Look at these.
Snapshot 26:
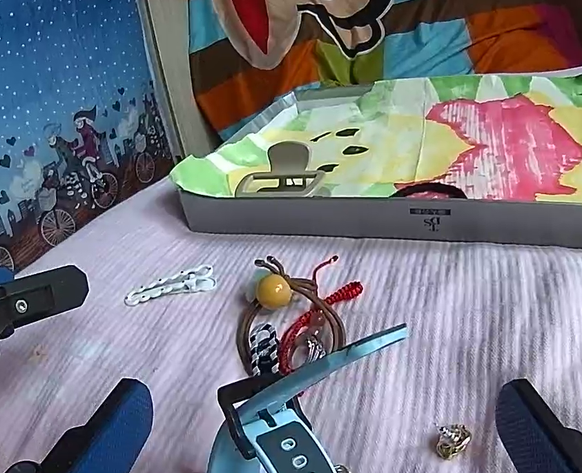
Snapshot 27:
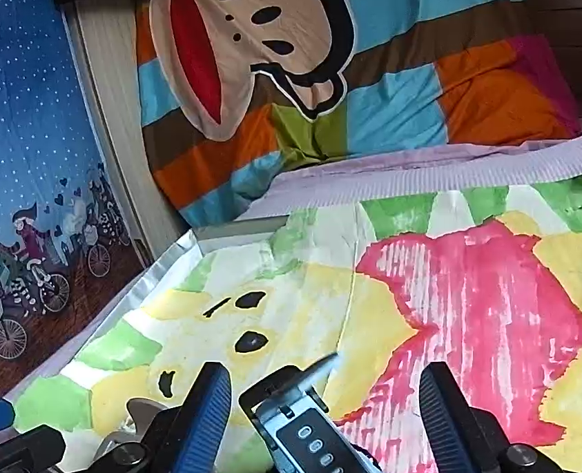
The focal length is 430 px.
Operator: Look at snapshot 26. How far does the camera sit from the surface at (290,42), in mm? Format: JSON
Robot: {"result_mm": 1266}
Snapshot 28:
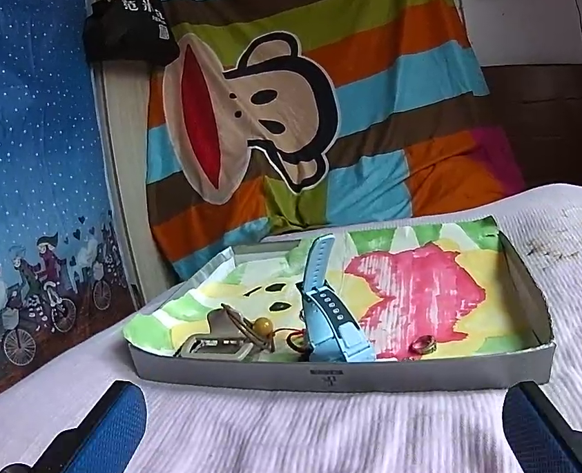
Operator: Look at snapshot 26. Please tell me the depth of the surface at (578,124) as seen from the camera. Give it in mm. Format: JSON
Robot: {"result_mm": 328}
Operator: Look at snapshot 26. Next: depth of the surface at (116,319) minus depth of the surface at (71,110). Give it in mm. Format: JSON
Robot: {"result_mm": -684}
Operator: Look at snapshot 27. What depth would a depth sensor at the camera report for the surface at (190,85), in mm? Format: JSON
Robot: {"result_mm": 1272}
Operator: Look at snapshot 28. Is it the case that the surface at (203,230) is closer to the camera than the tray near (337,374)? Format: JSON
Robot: {"result": false}
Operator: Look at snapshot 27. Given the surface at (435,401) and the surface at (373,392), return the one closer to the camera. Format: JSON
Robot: {"result": "surface at (435,401)"}
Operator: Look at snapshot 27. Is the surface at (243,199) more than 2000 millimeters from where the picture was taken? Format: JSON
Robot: {"result": false}
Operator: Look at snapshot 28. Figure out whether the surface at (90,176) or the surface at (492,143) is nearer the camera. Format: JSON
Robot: {"result": "surface at (90,176)"}
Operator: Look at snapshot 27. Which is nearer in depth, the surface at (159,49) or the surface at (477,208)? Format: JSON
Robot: {"result": "surface at (477,208)"}
